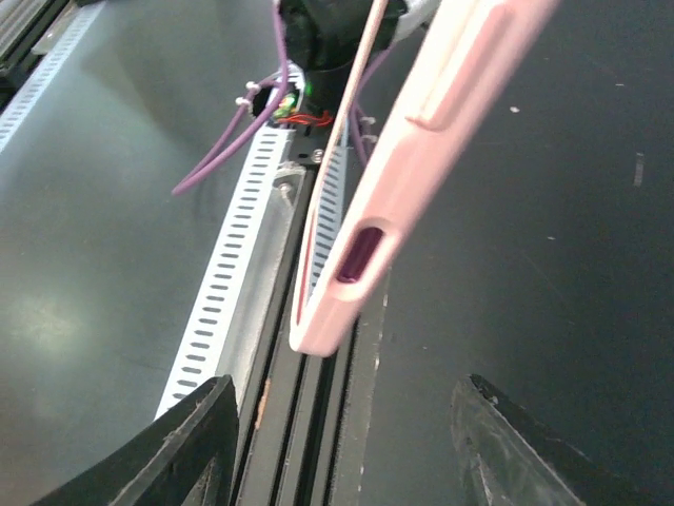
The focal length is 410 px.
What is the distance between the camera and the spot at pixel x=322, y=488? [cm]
It's roughly 30 centimetres from the lens.
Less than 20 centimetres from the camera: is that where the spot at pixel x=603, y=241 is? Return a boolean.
false
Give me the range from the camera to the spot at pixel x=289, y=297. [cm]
The camera is 37 centimetres from the spot at pixel x=289, y=297.
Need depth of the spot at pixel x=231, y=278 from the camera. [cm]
39 centimetres from the camera.
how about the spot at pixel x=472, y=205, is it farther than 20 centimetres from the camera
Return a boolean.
true
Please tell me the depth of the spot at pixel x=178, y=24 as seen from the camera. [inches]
Close to 24 inches.
